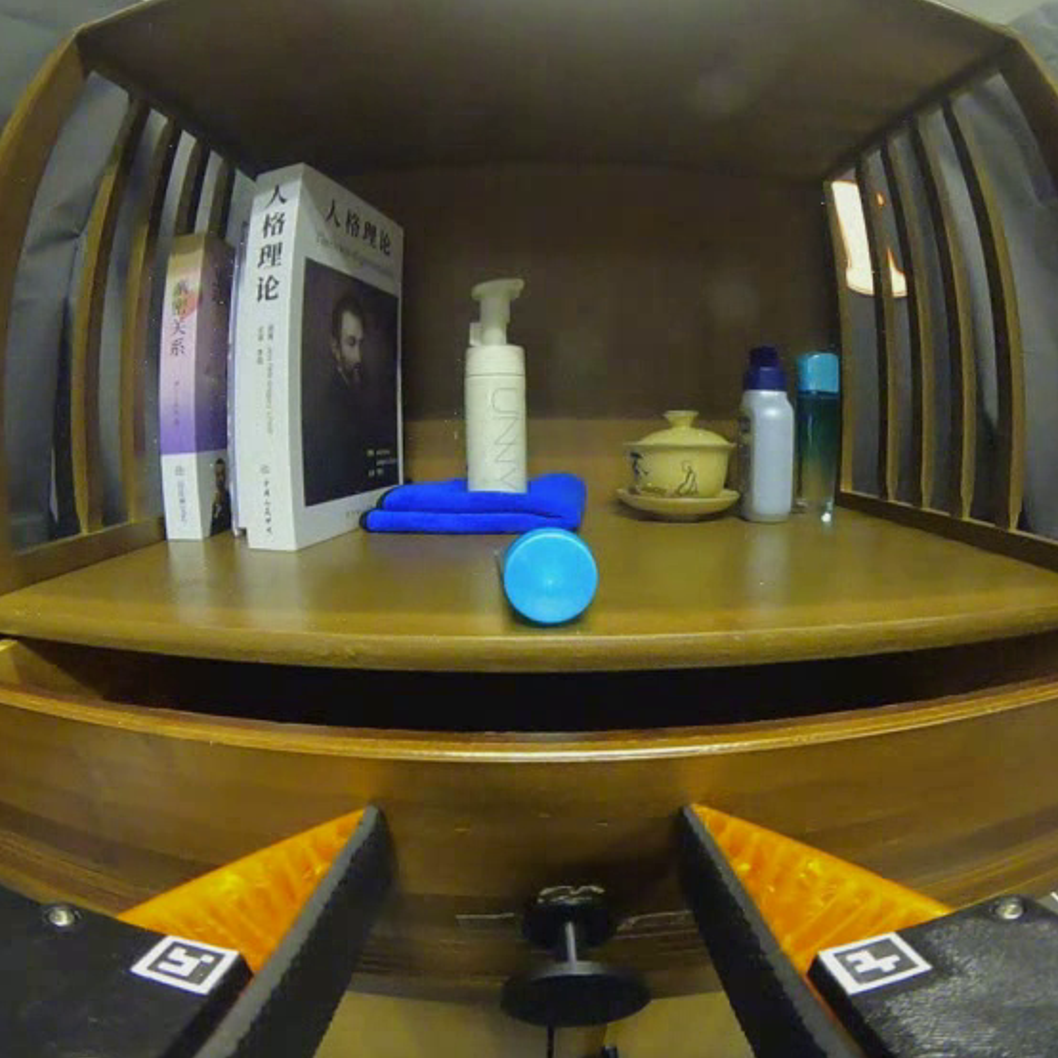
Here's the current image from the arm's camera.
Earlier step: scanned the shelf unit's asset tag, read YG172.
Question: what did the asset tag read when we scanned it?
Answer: YG172

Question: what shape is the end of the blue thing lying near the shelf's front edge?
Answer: round, a circle

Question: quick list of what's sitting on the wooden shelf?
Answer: books, pump bottle, cloth, lidded cup on saucer, other bottles

Question: Please check if the blue tube at (547, 577)'s width goes beyond 2 cm.
Answer: yes

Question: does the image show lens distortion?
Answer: yes, strong fisheye curving

